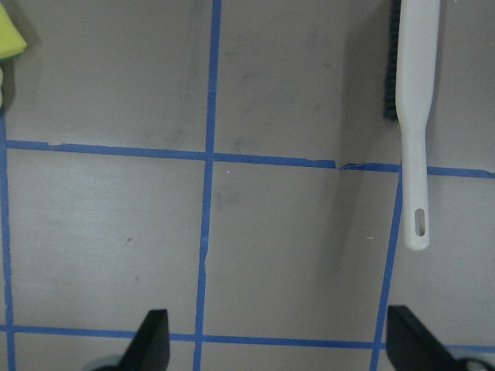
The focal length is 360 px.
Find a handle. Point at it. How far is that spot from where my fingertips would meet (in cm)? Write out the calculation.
Where the fingertips would meet: pixel (276, 317), depth ≈ 16.0 cm
Handle: pixel (414, 212), depth ≈ 37.2 cm
Ahead = object depth - fingertip depth = 37.2 - 16.0 = 21.2 cm
Right of the fingertips ≈ 15.9 cm
Down from the fingertips ≈ -2.9 cm
Distance = sqrt(ahead^2 + right^2 + down^2) = sqrt(21.2^2 + 15.9^2 + (-2.9)^2) = 26.7 cm
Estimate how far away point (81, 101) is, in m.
0.41
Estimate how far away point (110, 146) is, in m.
0.42
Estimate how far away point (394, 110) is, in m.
0.43
